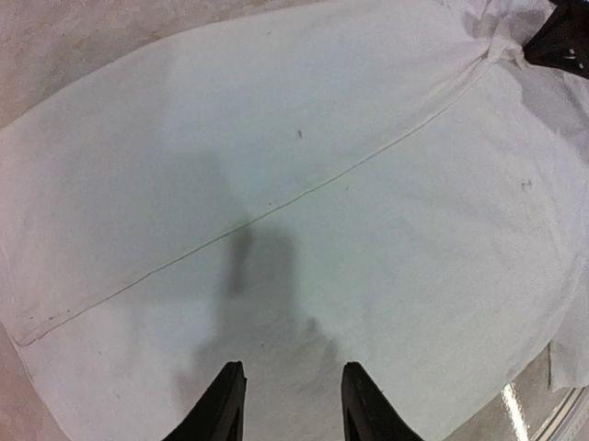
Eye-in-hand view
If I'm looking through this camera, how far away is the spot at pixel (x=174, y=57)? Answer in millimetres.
174 mm

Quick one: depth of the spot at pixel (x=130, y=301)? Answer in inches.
6.3 in

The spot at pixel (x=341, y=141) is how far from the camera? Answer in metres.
0.191 m

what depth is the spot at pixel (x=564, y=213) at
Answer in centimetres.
24.1 cm

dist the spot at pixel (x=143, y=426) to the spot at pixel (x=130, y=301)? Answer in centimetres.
8.5 cm

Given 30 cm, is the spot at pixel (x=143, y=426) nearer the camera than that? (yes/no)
yes

